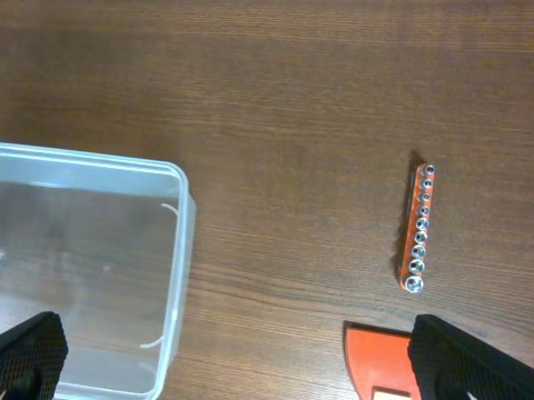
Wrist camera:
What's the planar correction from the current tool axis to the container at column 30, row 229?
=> 0.231 m left, 0.128 m down
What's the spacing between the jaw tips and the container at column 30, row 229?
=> Around 0.385 m
